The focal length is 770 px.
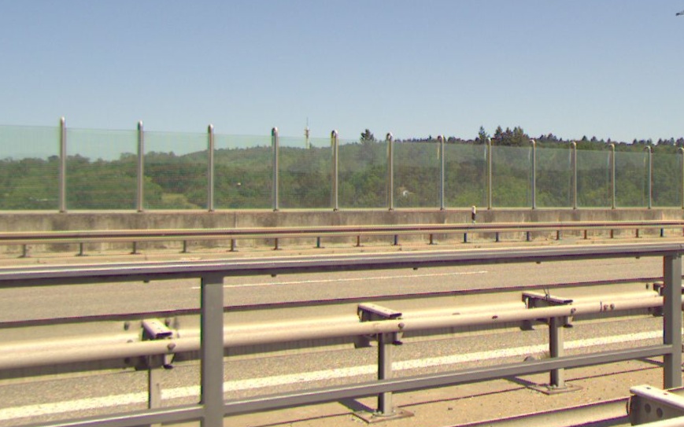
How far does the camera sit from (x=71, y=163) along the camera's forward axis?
885 inches

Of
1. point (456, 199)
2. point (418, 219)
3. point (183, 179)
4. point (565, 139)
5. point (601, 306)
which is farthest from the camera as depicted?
point (565, 139)

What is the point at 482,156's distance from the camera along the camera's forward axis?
28.0 m

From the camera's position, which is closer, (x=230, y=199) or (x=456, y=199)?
(x=230, y=199)

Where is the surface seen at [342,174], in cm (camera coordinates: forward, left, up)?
(2569, -5, 122)

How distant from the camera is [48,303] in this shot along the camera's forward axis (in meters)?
11.0

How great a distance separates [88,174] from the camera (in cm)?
2283

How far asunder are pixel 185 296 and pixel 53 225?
35.6 feet

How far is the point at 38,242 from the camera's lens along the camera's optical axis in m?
22.1

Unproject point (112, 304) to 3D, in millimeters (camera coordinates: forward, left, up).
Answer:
(10923, 3007, -1160)

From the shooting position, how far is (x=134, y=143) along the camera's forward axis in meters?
23.0

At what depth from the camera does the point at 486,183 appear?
91.2 ft

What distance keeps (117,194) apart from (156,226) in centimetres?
175

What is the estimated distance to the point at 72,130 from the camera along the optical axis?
22.2 metres

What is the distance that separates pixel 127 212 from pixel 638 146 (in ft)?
66.5

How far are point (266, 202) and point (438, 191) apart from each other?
614 cm

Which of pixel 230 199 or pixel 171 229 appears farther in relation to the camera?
pixel 230 199

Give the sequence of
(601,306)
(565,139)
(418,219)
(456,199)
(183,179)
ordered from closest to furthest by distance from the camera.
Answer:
1. (601,306)
2. (183,179)
3. (418,219)
4. (456,199)
5. (565,139)

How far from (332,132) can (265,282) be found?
1257 cm

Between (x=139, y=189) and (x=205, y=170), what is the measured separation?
1959mm

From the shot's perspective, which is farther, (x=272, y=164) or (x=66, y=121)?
(x=272, y=164)

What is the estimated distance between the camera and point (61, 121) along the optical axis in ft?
73.4

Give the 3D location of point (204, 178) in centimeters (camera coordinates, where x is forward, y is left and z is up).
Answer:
(2399, 403, 105)
